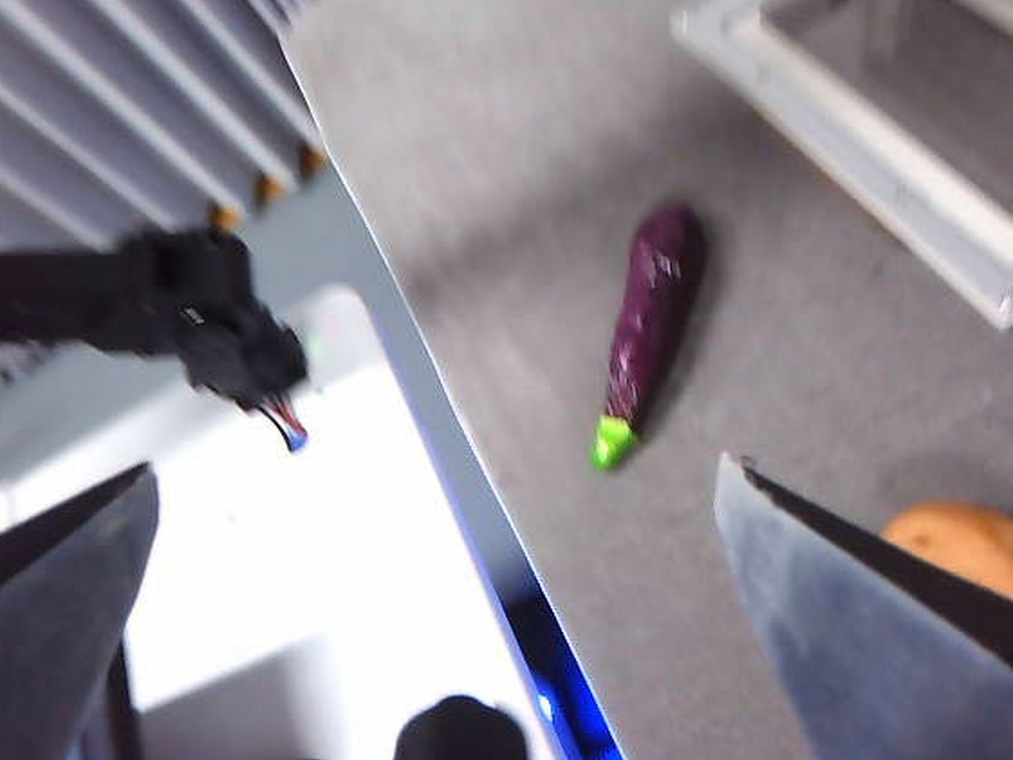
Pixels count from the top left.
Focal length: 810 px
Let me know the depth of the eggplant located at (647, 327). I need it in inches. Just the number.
18.4
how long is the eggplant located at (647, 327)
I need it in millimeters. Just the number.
158
